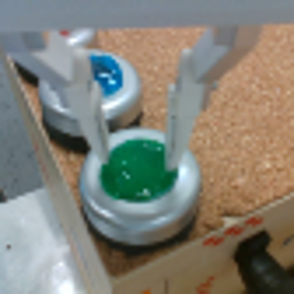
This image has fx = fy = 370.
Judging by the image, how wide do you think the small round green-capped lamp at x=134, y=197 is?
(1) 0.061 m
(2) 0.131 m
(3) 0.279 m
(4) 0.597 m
1
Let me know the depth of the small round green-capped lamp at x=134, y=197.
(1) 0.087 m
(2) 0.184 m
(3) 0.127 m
2
